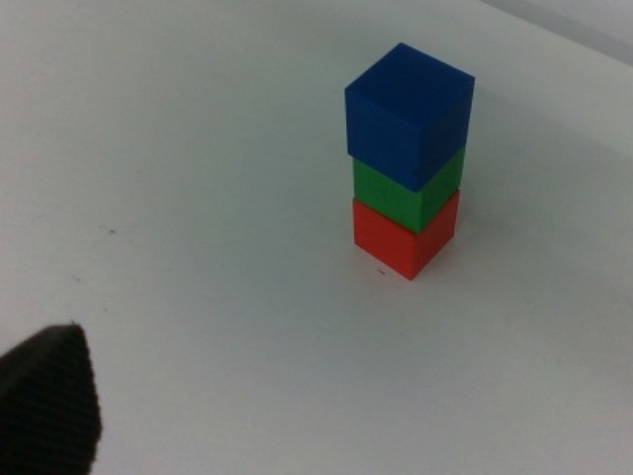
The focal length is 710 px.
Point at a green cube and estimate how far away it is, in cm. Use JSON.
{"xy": [408, 207], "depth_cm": 40.9}
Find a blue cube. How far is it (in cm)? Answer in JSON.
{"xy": [408, 99], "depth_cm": 35.7}
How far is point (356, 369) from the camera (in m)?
0.42
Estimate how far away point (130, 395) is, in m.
0.41
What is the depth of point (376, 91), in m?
0.36
